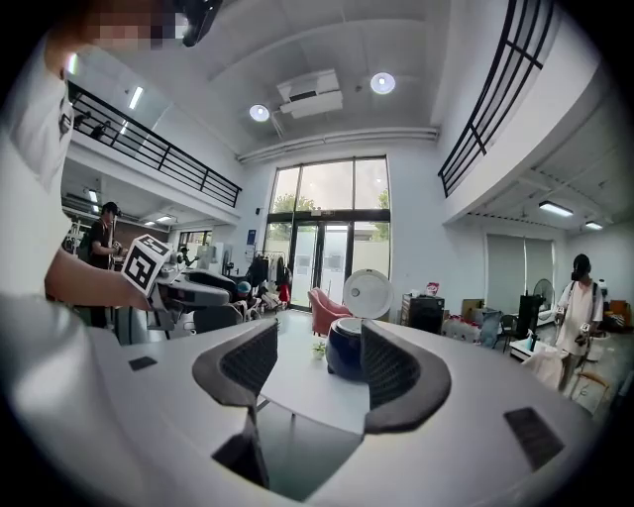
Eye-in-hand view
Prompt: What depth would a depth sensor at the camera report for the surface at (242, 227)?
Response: 4.17 m or so.

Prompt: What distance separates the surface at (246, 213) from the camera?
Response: 4.19 m from the camera.

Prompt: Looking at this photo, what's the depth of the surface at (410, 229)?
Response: Estimated at 2.82 m.

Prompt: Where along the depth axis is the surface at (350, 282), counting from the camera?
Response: It's about 0.77 m away.

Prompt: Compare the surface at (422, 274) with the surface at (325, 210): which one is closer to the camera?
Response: The surface at (422, 274) is nearer.

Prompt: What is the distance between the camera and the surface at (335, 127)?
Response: Approximately 3.52 m.

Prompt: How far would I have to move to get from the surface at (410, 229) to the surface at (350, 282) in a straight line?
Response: I'd say 2.77 m.

